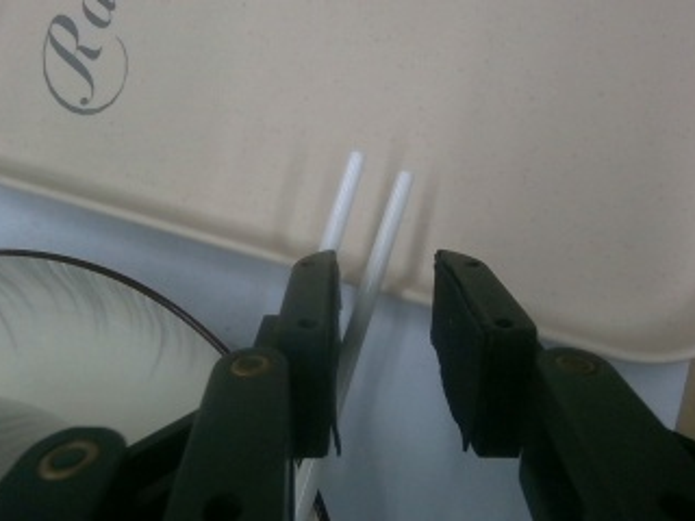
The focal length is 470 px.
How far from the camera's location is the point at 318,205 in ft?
0.479

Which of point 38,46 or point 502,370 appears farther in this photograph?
point 38,46

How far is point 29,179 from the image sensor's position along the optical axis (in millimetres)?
147

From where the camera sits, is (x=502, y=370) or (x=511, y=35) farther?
(x=511, y=35)

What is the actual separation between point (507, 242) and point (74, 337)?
13.1 cm

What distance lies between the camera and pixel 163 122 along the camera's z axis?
151mm

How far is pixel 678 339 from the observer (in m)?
0.130

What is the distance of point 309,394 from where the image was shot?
7.6 cm

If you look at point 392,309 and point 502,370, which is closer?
point 502,370

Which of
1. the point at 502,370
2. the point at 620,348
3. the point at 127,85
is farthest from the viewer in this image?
the point at 127,85

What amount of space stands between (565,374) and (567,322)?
0.077 m

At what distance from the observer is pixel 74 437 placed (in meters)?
0.060

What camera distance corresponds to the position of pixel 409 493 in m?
0.139

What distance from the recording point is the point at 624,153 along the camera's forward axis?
14.2 cm

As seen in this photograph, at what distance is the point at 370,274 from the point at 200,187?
0.060 metres

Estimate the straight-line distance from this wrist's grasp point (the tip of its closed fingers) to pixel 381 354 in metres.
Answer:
0.036

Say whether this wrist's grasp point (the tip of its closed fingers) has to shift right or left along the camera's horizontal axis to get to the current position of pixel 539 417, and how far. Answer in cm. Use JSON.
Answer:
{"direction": "right", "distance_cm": 2.0}

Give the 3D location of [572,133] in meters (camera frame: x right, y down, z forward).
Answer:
(0.068, -0.039, 0.144)

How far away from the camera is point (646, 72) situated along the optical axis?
0.144 metres

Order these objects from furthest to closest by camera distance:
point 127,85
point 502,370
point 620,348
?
point 127,85
point 620,348
point 502,370

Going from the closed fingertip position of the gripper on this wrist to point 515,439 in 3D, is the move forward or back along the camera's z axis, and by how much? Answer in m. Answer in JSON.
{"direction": "back", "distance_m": 0.036}

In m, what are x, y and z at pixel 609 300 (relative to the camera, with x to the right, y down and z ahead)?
(0.077, 0.012, 0.138)

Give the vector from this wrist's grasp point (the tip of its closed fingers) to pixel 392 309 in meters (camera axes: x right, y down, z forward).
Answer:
(0.005, 0.007, 0.030)

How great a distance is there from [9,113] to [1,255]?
0.205 ft

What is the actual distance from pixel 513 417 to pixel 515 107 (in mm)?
103

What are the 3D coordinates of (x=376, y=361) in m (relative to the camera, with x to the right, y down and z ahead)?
(0.009, 0.030, 0.142)

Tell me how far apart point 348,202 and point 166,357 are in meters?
0.070
